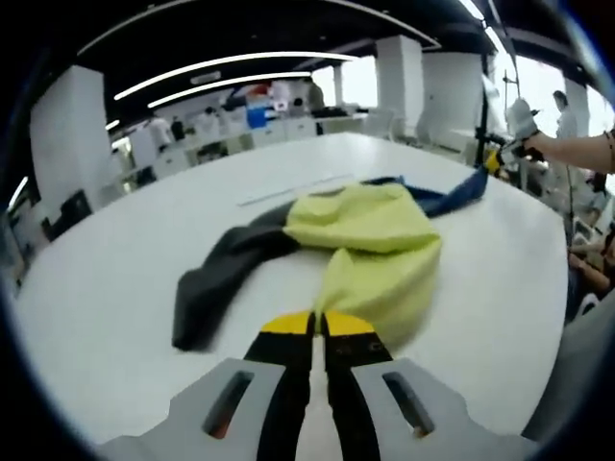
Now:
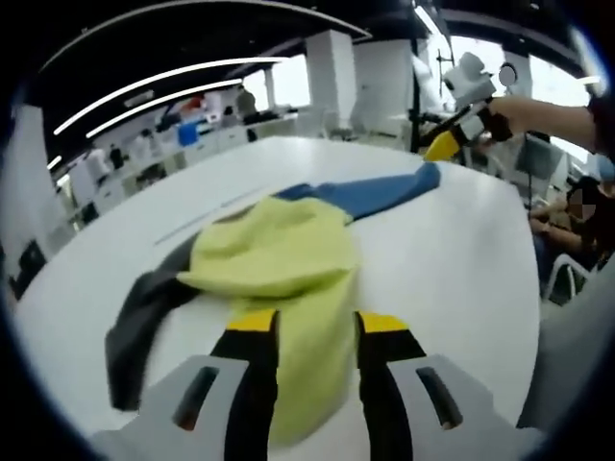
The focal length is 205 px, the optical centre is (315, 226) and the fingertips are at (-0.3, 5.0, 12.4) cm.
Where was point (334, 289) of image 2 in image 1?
[424, 251]
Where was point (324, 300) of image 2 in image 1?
[414, 262]
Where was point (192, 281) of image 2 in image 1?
[299, 234]
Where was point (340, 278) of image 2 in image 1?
[431, 242]
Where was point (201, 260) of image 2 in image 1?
[297, 222]
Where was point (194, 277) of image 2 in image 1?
[301, 230]
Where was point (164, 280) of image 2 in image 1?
[264, 233]
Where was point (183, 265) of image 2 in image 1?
[280, 223]
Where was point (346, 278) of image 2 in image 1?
[435, 242]
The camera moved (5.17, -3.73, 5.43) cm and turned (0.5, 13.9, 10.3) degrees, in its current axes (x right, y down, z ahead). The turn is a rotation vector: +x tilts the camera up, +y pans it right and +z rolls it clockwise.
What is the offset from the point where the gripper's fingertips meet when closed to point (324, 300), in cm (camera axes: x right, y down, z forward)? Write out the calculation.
In image 1: (414, 262)
Lens distortion: small
With the camera's turn undone = (414, 262) rotated by (-0.5, -13.9, -10.3) degrees = (363, 248)
Disparity in y = 248 - 300 = -52 px
Pixels from centre = 248 - 226 = 22 px
Depth = (focal length * move down - pixels from centre * move ahead) / disparity = (205 * (-3.73) - 22 * 5.43) / (-52) = (-764.65 - 119.46) / (-52) = -884.11 / (-52) = 17.0 cm
Right of the camera ~ 0.8 cm
Down from the camera ~ 6.4 cm
From the fingertips = (right, down, depth) - fingertips = (0.8, 6.4, 17.0) - (-0.3, 5.0, 12.4) = (1.1, 1.4, 4.6) cm
Between the fingers? no
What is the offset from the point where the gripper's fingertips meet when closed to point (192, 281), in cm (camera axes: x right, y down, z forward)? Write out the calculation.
In image 1: (299, 234)
Lens distortion: too large to triangulate
Estimated depth ~ 19.1 cm
Right of the camera ~ -13.5 cm
Down from the camera ~ 6.2 cm
From the fingertips = (right, down, depth) - fingertips = (-13.5, 6.2, 19.1) - (-0.3, 5.0, 12.4) = (-13.2, 1.2, 6.7) cm
Between the fingers? no
